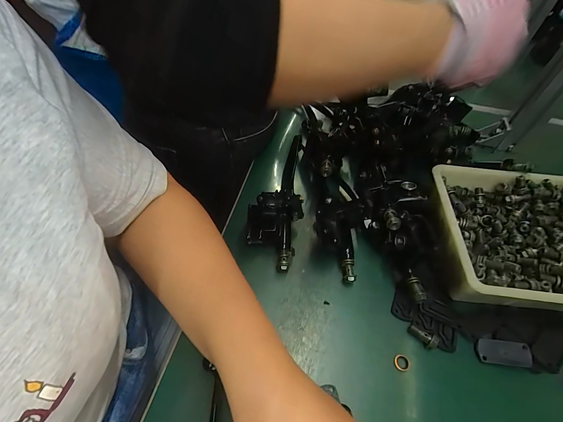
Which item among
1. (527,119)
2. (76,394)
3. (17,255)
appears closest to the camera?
(17,255)

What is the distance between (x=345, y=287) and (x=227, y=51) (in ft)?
0.894

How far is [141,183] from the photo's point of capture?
0.814ft

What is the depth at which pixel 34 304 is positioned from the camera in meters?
0.131

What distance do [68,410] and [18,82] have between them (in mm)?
166

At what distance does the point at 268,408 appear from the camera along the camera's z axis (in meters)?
0.164

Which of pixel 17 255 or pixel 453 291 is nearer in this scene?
pixel 17 255

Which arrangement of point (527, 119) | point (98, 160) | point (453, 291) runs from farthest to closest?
point (527, 119)
point (453, 291)
point (98, 160)

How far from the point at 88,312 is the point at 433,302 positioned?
323 millimetres

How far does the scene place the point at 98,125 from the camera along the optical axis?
214 millimetres

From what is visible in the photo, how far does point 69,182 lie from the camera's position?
156 mm

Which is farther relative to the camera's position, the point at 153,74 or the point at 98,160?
the point at 153,74

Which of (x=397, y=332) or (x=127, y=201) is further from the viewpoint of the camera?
(x=397, y=332)

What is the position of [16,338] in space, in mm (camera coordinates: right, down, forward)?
(-115, 55, 124)

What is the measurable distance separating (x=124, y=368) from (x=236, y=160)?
0.948 feet

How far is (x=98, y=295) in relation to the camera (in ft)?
0.535

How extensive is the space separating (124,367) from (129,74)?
307 mm

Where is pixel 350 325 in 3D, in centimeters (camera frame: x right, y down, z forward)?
(7.7, 12.8, 32.2)

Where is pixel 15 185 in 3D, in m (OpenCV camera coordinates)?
(-0.124, -0.012, 0.134)

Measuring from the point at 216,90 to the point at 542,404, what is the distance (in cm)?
44.5

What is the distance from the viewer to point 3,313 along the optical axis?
0.395ft

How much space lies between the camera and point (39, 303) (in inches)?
5.22

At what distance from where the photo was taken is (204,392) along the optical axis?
0.425 metres
